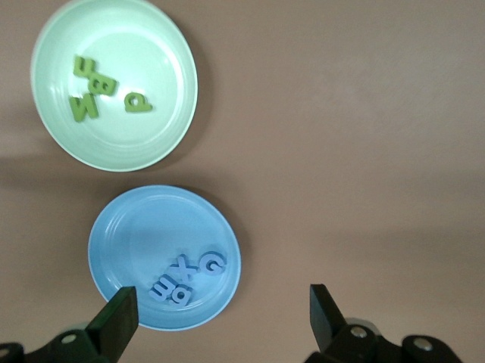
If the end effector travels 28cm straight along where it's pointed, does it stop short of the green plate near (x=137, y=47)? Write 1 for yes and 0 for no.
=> 0
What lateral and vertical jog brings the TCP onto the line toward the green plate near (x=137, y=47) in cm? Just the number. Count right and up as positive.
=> [-11.5, +19.9]
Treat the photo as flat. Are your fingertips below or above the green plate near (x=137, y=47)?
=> below
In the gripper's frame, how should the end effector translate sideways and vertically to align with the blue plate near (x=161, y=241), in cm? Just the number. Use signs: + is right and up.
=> [-9.8, -4.6]
